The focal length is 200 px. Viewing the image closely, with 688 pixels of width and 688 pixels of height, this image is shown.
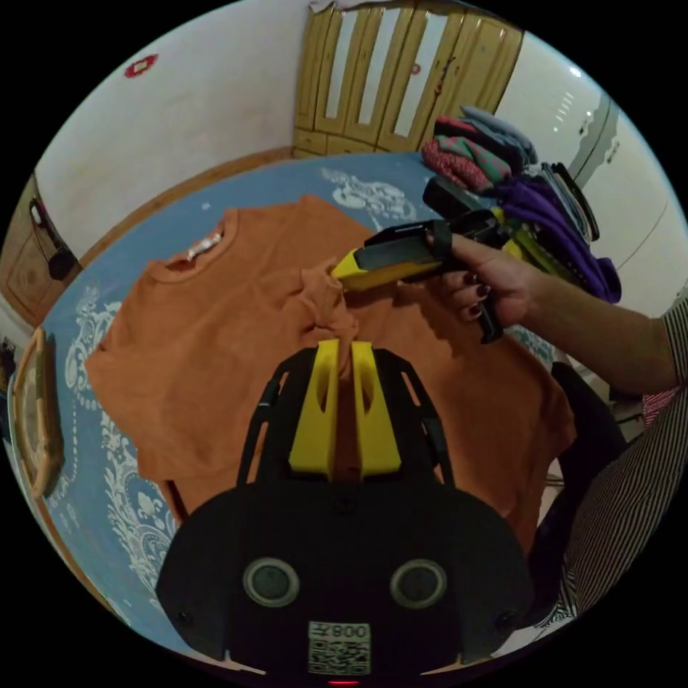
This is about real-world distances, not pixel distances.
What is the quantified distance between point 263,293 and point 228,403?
0.608ft

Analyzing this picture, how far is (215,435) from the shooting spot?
239 mm

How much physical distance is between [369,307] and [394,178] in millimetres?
759

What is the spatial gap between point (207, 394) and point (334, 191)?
674 millimetres

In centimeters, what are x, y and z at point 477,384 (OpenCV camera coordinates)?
(25.0, 7.4, 32.9)

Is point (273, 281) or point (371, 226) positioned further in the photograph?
point (371, 226)

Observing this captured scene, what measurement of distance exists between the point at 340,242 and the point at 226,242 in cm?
25.2

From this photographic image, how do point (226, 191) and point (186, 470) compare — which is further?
point (226, 191)

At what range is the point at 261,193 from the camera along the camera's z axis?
518 mm

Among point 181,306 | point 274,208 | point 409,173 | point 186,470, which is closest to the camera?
point 186,470

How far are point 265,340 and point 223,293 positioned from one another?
0.135 m

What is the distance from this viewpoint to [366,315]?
1.108ft

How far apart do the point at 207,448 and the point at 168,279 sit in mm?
345

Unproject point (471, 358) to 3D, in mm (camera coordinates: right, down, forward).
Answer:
(247, 26, 349)

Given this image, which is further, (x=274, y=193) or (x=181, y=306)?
(x=274, y=193)

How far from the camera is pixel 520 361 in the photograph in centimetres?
35.9

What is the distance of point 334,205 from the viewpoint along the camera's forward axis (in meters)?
0.529

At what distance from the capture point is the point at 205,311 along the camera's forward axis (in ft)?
1.007

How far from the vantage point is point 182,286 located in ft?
1.058

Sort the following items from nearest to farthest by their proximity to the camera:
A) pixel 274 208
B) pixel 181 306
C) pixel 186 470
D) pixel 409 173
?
pixel 186 470 < pixel 181 306 < pixel 274 208 < pixel 409 173

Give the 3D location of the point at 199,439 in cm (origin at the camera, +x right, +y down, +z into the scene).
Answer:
(-21.2, 13.7, 23.2)

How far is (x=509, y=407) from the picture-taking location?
12.60 inches

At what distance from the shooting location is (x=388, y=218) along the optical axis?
0.534 m
